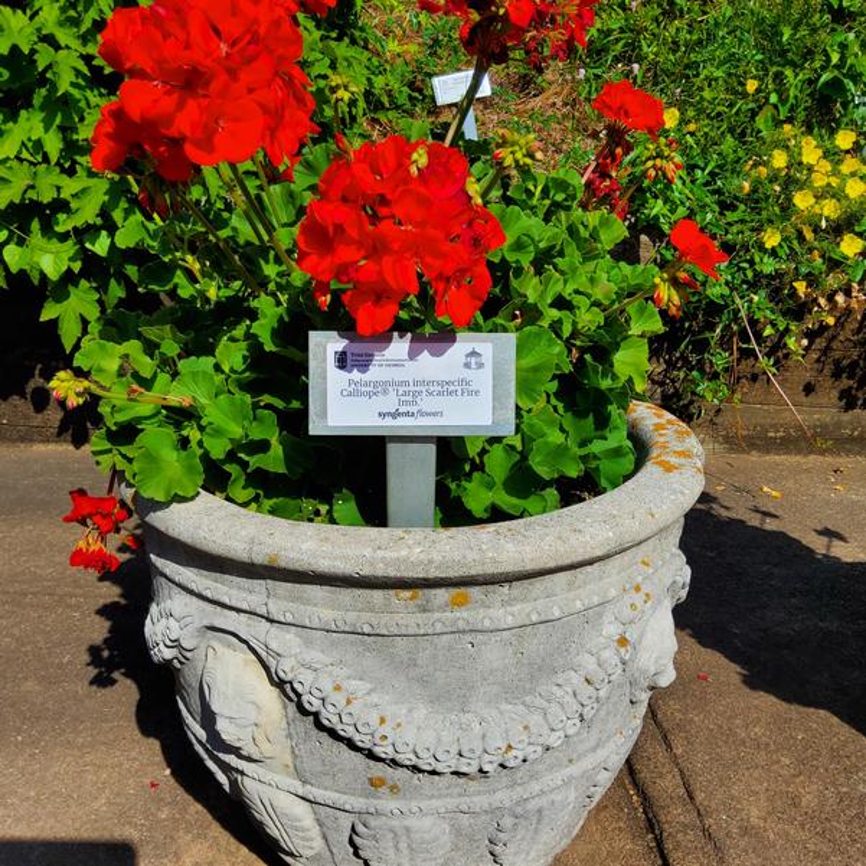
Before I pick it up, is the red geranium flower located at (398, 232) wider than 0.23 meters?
No.

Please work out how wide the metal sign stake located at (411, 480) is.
0.031 meters.

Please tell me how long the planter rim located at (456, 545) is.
0.334 meters.

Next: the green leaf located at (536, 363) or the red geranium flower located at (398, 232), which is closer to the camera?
The red geranium flower.

